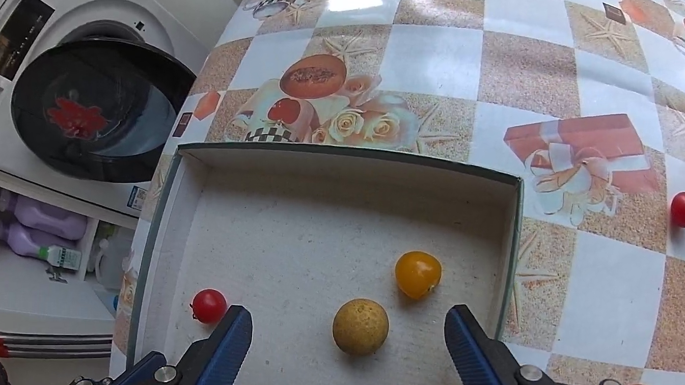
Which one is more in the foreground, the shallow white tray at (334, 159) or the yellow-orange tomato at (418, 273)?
the yellow-orange tomato

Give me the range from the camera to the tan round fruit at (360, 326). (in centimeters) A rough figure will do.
13 centimeters

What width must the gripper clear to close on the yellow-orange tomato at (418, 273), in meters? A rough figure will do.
0.02 meters

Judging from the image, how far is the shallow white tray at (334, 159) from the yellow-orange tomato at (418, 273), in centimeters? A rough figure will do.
7 centimeters

